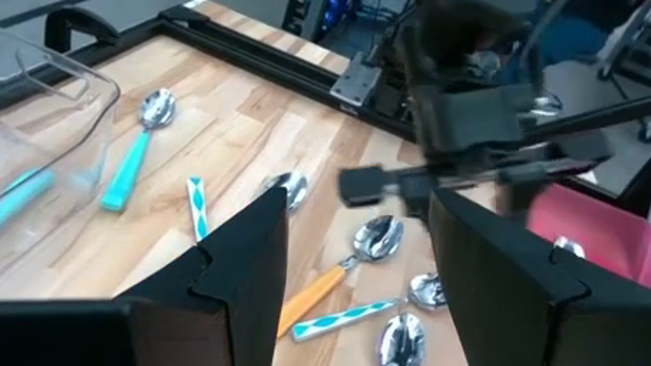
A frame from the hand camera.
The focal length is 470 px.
> If you slide a card upward over the picture from the bottom, which of the teal-handled spoon at pixel x=33, y=183 or the orange handle at pixel x=301, y=303 disappears later?
the teal-handled spoon
> If the photo is rotated 90 degrees clockwise, which ends up farther left: the teal handle at pixel x=119, y=190 or the orange handle at pixel x=301, y=303?
the orange handle
> From the point of view of a person staring straight into this camera, is the teal handle at pixel x=119, y=190 toward their right or left?
right
> To centre the teal-handled spoon at pixel x=33, y=183 in a zoomed-in view, which direction should the view window pan, left or right?
left
> Turn this picture through a full turn: is the teal-handled spoon at pixel x=33, y=183 then on the right or left of it?
left
> If a detector's box slid from the teal handle at pixel x=119, y=190 onto the orange handle at pixel x=301, y=303 by mistake, did it slide left or right?
right
